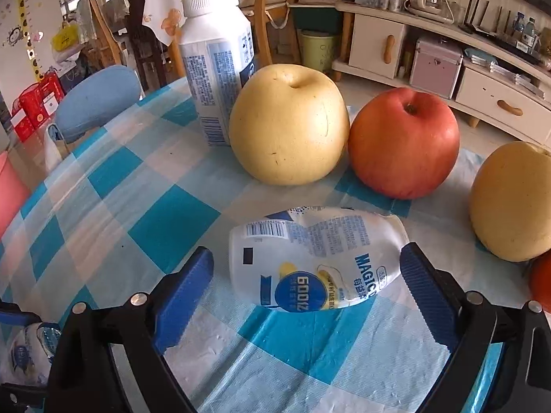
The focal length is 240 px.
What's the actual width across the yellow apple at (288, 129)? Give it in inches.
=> About 2.9 in, judging by the image.
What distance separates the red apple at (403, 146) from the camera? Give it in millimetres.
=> I'd say 125 mm.
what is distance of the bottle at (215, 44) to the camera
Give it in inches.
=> About 5.2 in from the camera.
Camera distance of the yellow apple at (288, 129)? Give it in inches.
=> Roughly 5.0 in.
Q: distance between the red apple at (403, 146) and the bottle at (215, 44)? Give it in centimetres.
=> About 13.2 cm apart.
